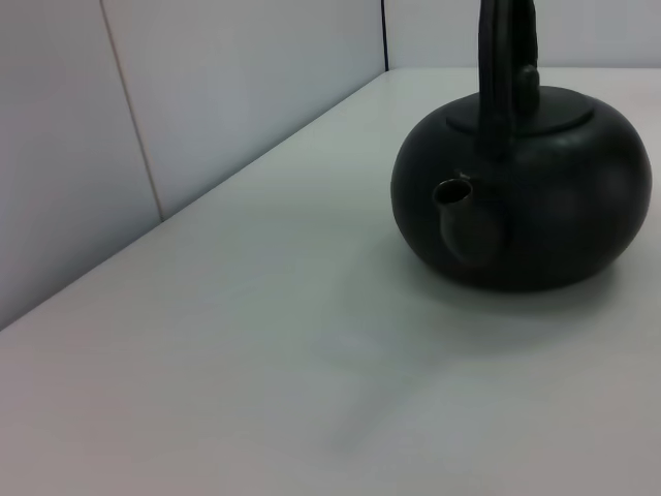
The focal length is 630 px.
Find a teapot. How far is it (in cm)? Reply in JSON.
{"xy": [537, 202], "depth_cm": 28.8}
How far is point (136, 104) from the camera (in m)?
0.453
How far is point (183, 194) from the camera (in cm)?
50.9
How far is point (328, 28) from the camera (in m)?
0.653
